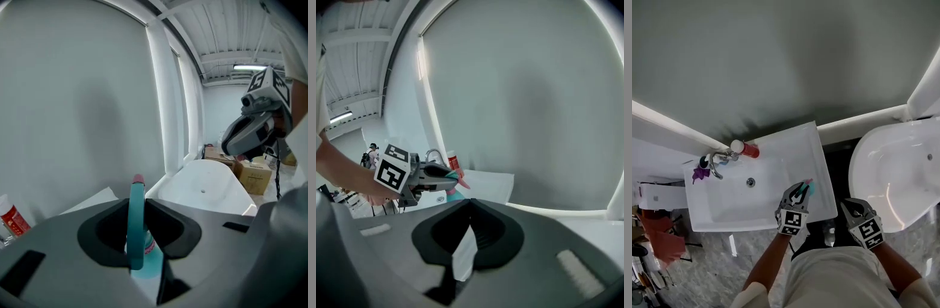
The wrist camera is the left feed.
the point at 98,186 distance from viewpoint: 48.1 centimeters
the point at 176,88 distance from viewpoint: 88.8 centimeters
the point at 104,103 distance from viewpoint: 46.1 centimeters
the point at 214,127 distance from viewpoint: 298.2 centimeters
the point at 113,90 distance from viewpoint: 49.5 centimeters
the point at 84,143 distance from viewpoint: 39.7 centimeters
